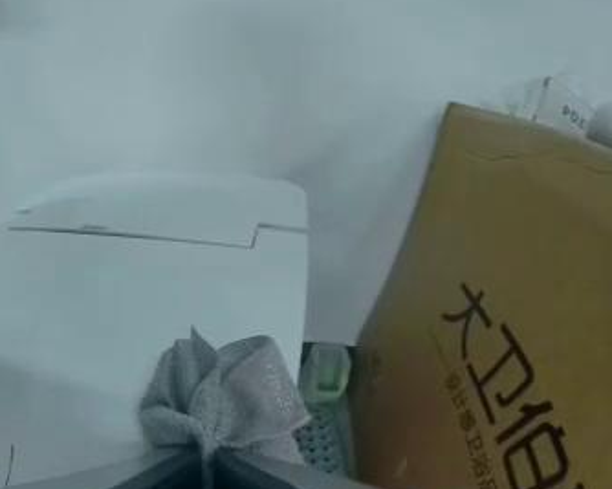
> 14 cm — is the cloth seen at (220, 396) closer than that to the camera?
yes
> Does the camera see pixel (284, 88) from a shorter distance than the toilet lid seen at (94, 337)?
no
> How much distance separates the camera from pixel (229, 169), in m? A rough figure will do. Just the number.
0.50
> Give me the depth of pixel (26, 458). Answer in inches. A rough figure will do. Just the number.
2
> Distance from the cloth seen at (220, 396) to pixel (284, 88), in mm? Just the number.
469
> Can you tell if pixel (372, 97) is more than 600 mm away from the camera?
no
